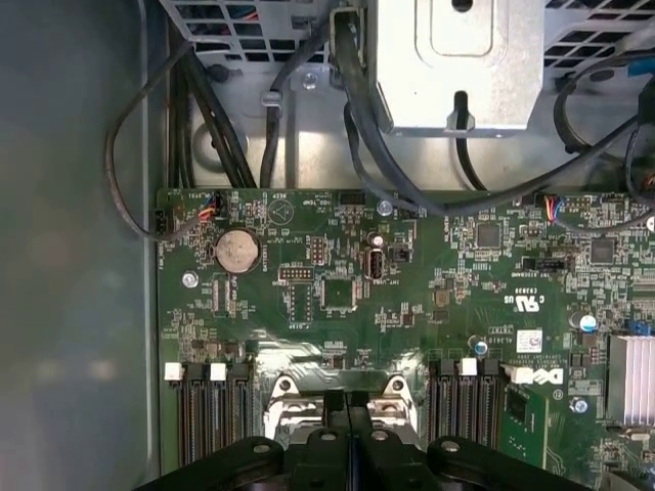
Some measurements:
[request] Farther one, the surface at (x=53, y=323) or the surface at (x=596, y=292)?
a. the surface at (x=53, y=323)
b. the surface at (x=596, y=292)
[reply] b.
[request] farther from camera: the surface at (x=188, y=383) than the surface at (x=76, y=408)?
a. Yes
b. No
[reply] a.
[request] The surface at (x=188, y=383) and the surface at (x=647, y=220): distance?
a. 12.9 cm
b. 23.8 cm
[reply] b.
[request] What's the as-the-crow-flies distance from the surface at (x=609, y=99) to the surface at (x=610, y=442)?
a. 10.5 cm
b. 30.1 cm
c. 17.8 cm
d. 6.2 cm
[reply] c.
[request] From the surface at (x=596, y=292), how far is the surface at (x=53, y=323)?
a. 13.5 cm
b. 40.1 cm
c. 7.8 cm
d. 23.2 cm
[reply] d.
